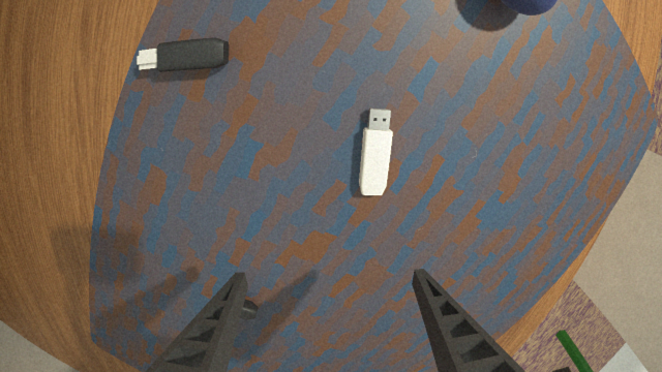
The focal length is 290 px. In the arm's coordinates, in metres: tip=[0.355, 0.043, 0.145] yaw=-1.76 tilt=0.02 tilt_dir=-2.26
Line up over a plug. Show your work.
Plug: pixel (375, 153)
Spot straight below the gripper: (326, 213)
Gap right in the picture ~ 0.029 m
Gap up in the picture ~ 0.044 m
Picture right, in the arm's axes = (cos(yaw), sin(yaw)) = (cos(-1.76), sin(-1.76)) = (-0.188, -0.982)
Picture up, in the arm's axes = (-sin(yaw), cos(yaw)) = (0.982, -0.188)
Move = gap right * picture right + gap up * picture up = 0.029 * (-0.188, -0.982) + 0.044 * (0.982, -0.188) = (0.038, -0.037) m
New position = tip + move = (0.355, 0.043) + (0.038, -0.037) = (0.393, 0.006) m
Distance to move = sqrt(0.038**2 + (-0.037)**2) = 0.053 m
Lined up before moving (within 0.02 m)? 0.053 >= 0.02, so no
